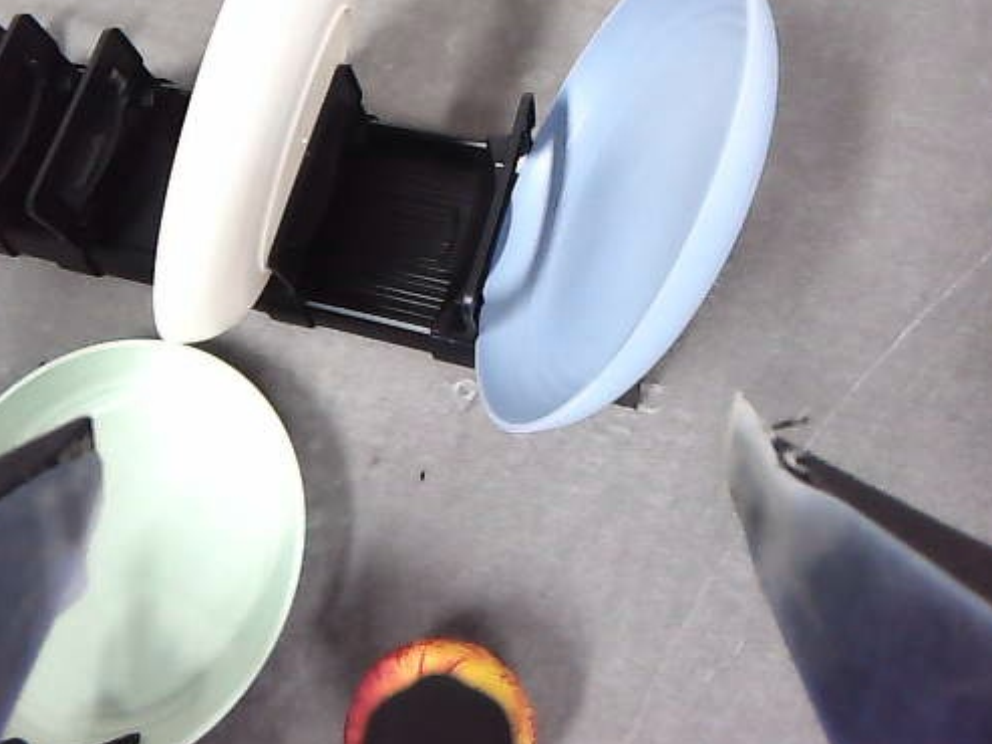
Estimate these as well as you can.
the green plate at 198,535 left-right offset from the jaws: left: 0.107 metres
L/R offset from the gripper to the cream-white plate at 258,113: left: 0.054 metres
the blue plate at 640,192 L-R distance from jaws: right: 0.087 metres
offset from gripper axis to the apple: right: 0.006 metres, down: 0.192 metres
the rack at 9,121 depth (from camera): 0.463 metres
